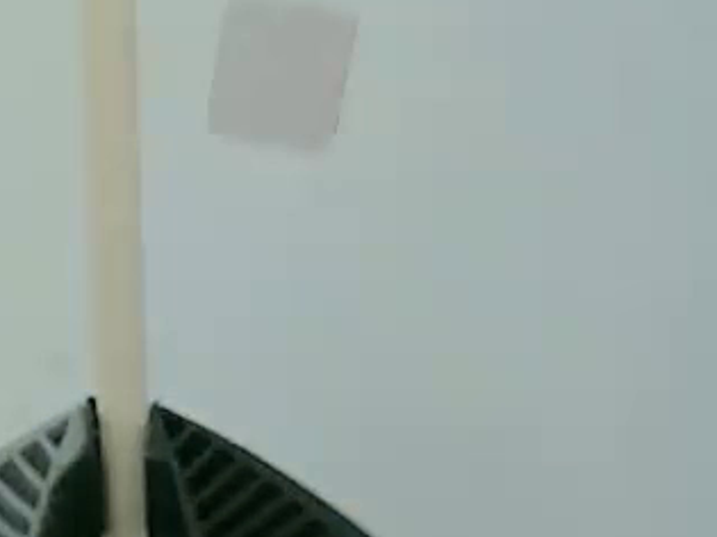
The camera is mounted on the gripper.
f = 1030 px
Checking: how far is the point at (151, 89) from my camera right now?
I'd say 38.3 centimetres.
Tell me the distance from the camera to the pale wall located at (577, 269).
I'd say 47.0 centimetres.
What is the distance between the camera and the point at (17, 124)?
It's roughly 36.5 centimetres from the lens.
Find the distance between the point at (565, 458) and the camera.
Roughly 49.3 centimetres.
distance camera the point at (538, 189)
I'd say 45.3 centimetres.
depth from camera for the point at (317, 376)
43.6 centimetres, roughly.
